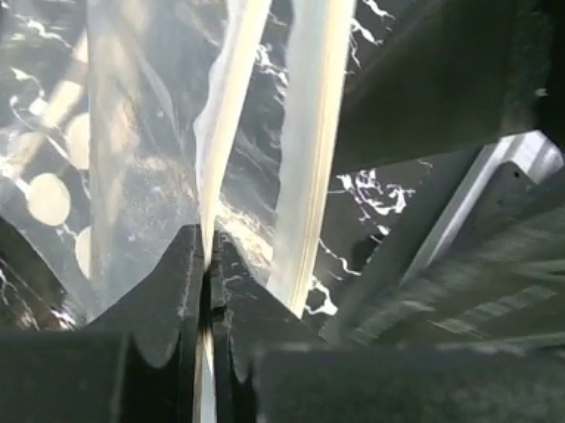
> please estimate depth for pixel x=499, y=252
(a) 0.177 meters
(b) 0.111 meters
b
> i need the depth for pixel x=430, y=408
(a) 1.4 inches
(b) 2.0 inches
a
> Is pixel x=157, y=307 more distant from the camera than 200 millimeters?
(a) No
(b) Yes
a
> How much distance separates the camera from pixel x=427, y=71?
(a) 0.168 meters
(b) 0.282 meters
a
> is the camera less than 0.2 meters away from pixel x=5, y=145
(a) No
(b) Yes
a
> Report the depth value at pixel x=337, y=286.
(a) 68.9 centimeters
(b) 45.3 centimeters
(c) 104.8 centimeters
b
